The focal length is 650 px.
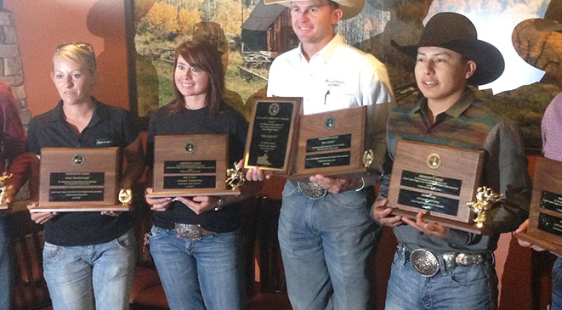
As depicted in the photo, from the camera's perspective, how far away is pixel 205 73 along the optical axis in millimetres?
2679

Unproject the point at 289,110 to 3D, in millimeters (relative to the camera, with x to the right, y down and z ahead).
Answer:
(33, -176, 2598)

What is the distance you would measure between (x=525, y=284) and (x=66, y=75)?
227 cm

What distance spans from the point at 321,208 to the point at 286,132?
33 centimetres

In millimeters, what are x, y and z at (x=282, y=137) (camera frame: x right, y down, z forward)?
(6, -70, 2583)

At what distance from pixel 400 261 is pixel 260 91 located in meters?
1.69

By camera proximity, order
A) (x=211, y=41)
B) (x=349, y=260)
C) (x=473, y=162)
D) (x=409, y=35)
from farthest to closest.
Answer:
1. (x=211, y=41)
2. (x=409, y=35)
3. (x=349, y=260)
4. (x=473, y=162)

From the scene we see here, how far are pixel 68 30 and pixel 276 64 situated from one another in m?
1.98

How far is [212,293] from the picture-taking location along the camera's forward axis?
8.85 feet

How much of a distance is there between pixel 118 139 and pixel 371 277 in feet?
3.94

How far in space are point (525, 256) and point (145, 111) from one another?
2418 mm

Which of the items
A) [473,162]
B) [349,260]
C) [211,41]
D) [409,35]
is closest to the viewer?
[473,162]

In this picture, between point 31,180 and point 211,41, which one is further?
point 211,41

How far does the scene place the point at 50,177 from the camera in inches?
104

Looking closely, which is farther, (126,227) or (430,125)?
(126,227)

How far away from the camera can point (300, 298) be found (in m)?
2.73

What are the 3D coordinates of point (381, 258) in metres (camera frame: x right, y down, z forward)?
(0.53, 0.55, 3.44)

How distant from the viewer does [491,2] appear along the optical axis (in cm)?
294

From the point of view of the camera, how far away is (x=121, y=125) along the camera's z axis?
2.76 metres

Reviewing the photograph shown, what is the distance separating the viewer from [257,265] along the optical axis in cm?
392

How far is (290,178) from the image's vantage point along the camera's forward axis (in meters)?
2.56

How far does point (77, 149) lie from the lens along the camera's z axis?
264 centimetres

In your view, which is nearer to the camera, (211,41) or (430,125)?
(430,125)
